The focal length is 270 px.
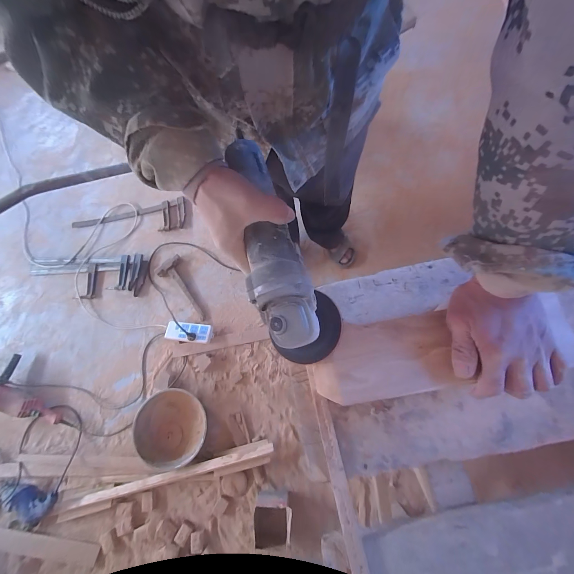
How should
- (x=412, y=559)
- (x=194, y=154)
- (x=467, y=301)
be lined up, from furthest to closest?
(x=412, y=559), (x=467, y=301), (x=194, y=154)

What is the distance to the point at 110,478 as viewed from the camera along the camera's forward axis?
1.042m

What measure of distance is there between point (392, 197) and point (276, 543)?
4.441 feet

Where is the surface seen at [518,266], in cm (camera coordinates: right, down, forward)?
(22.1, -1.9, 26.0)

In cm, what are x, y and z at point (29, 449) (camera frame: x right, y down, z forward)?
(-100.8, 63.7, 106.5)

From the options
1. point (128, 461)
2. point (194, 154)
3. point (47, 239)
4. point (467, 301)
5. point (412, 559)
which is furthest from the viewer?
point (47, 239)

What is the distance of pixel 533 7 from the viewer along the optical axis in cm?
15.7

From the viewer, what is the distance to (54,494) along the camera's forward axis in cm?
97.0

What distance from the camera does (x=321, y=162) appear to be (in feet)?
1.753

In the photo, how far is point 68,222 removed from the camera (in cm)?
135.6

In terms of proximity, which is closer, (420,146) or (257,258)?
(257,258)

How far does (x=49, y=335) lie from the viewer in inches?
47.85

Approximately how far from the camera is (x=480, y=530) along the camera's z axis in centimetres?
38.3

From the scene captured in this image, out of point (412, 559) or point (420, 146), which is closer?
point (412, 559)

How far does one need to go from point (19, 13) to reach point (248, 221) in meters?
0.247

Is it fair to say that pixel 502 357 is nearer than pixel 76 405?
Yes

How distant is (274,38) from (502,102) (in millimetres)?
209

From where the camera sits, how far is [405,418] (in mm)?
418

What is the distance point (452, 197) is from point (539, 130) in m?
1.098

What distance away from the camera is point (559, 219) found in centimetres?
21.9

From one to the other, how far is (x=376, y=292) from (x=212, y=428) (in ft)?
2.961

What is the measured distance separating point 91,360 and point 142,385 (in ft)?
0.874

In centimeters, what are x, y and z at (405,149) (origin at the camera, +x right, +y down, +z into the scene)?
(60.5, -70.3, 139.1)
